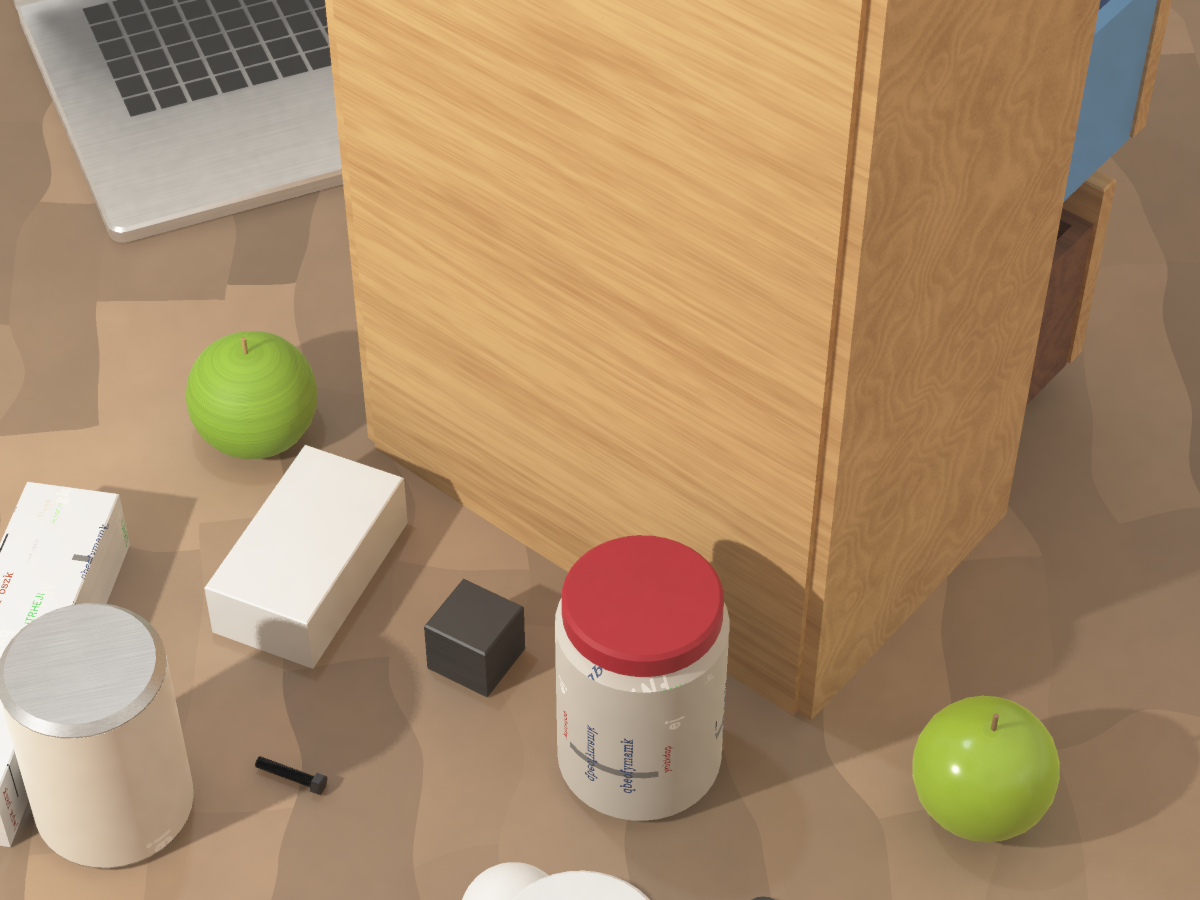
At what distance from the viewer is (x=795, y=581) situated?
1.15 metres

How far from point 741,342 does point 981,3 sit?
18.4cm

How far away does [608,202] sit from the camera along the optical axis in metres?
1.07

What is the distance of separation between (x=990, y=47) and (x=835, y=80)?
3.57 inches

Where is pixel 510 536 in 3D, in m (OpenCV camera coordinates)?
(-0.046, 0.044, 1.297)

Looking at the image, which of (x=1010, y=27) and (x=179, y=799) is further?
(x=179, y=799)

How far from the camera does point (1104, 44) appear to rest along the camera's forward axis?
1.17 m

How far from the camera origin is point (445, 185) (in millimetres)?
1147

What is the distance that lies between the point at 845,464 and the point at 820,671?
0.474 ft

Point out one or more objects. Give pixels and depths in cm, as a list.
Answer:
- box [307,556]: 124.1 cm
- jar [641,677]: 109.9 cm

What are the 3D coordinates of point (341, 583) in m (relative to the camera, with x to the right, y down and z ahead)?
(-0.127, 0.066, 1.239)

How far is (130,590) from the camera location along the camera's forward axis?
1273 mm

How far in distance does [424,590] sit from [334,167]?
31.5 cm

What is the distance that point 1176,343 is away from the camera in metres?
1.39

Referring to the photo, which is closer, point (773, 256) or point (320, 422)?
point (773, 256)

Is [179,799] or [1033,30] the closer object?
[1033,30]

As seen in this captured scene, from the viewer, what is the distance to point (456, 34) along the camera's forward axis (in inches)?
42.29

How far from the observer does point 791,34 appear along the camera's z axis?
3.076ft
